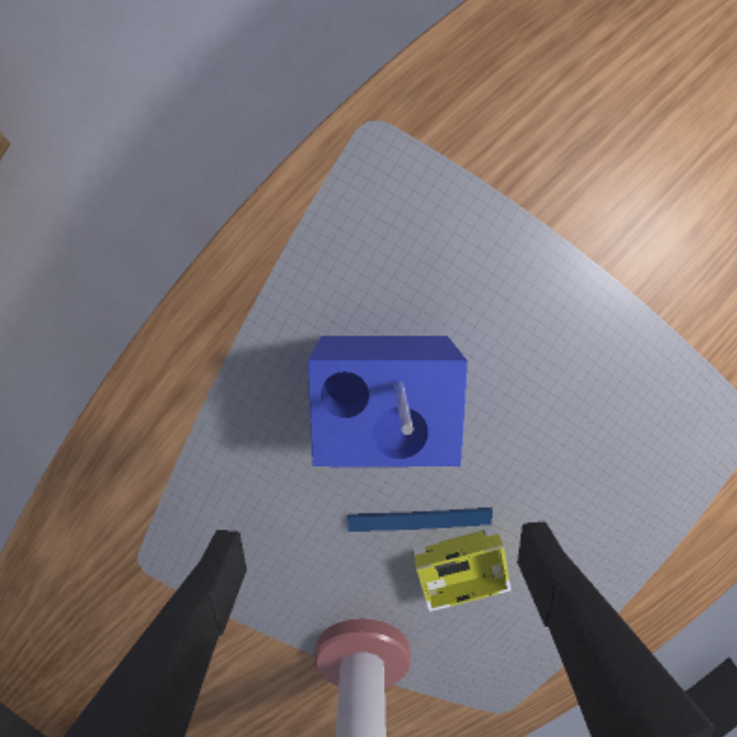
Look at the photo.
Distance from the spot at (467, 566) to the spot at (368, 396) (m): 0.197
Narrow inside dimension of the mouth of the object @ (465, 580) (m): 0.045
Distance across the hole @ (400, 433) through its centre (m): 0.032
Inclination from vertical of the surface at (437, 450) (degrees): 90
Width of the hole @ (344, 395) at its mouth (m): 0.027
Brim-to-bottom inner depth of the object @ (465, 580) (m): 0.024
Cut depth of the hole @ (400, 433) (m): 0.013
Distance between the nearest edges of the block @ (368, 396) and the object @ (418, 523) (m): 0.074
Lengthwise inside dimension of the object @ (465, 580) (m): 0.064
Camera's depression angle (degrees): 75
